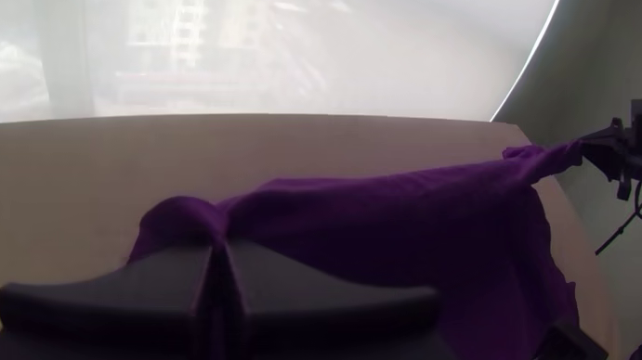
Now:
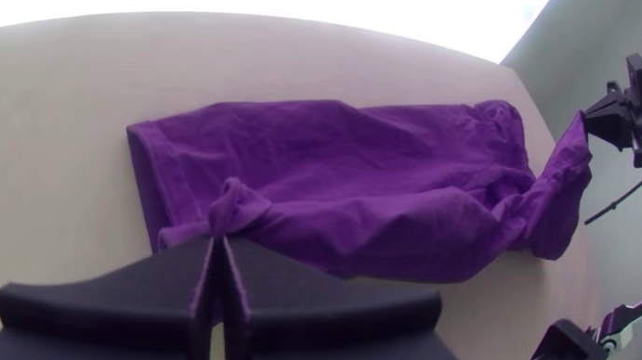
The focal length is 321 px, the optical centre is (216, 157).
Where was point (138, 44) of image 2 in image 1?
[108, 165]
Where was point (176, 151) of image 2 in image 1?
hidden
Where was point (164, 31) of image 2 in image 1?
[141, 145]
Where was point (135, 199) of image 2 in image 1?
out of view
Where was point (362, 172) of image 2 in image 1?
hidden
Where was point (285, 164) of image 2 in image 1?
hidden
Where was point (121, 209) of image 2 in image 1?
out of view
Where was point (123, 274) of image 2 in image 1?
on the gripper
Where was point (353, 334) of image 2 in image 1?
on the gripper
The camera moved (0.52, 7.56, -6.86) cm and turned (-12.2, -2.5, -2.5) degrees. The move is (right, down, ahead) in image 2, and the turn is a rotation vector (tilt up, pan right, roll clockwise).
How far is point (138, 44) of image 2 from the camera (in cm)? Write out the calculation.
In image 1: (108, 165)
Lens distortion: too large to triangulate
Depth by eye ~ 34.9 cm
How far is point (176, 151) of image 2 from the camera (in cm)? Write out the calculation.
In image 1: hidden, so can't triangulate
Depth by eye ~ 24.6 cm
